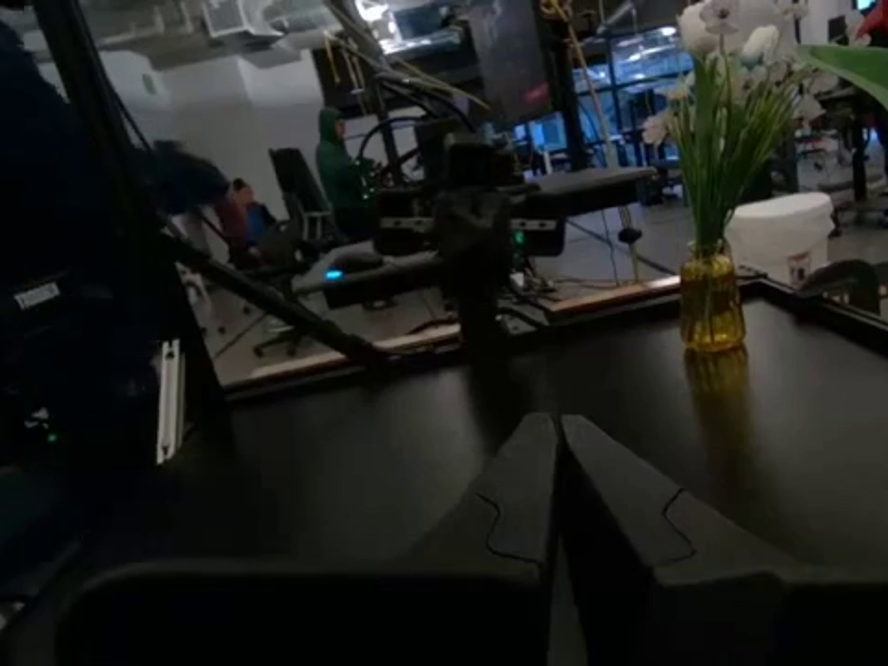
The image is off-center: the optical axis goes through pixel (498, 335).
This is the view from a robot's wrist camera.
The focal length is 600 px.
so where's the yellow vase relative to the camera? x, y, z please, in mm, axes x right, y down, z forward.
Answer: [221, -23, 625]
